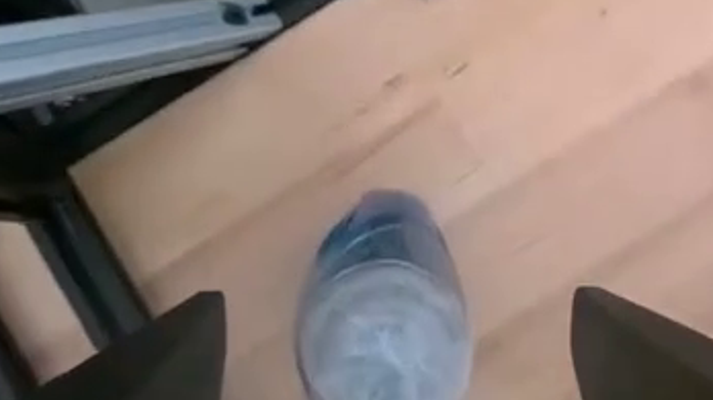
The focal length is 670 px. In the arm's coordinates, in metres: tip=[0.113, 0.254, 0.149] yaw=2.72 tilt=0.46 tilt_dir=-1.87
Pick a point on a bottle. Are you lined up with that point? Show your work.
Bottle: pixel (384, 349)
Going straight down, the gripper lands at: (405, 318)
Gap right in the image ≈ -0.004 m
Gap up in the image ≈ -0.005 m
Image right, in the arm's axes = (cos(yaw), sin(yaw)) = (cos(2.72), sin(2.72)) = (-0.912, 0.409)
Image up, in the arm's axes = (-sin(yaw), cos(yaw)) = (-0.409, -0.912)
Move = gap right × image right + gap up × image up = -0.004 × (-0.912, 0.409) + (-0.005) × (-0.409, -0.912) = (0.006, 0.003) m
Goal = tip + move = (0.113, 0.254) + (0.006, 0.003) = (0.119, 0.257) m
Length of the move = √(0.006² + 0.003²) = 0.007 m
Lined up (within 0.02 m)? 0.007 < 0.02, so yes
